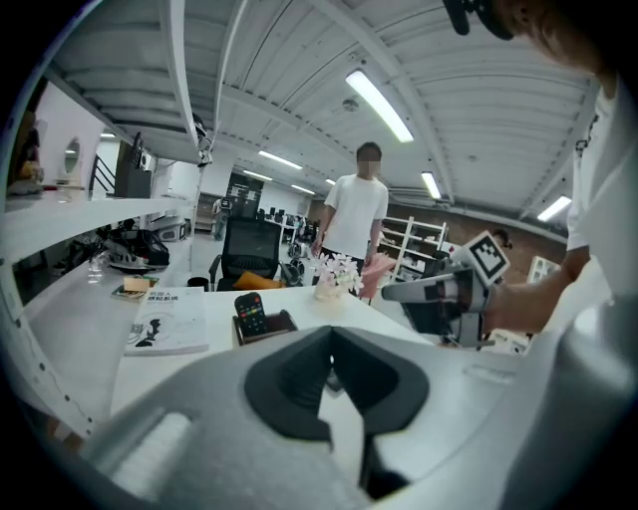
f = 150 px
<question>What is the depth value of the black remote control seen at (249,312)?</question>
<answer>around 0.228 m</answer>
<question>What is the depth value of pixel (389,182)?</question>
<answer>around 4.137 m</answer>
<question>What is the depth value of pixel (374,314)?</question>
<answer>around 0.582 m</answer>
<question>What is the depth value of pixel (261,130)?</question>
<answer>around 2.733 m</answer>
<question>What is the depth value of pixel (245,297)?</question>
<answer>around 0.226 m</answer>
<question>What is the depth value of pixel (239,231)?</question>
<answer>around 1.205 m</answer>
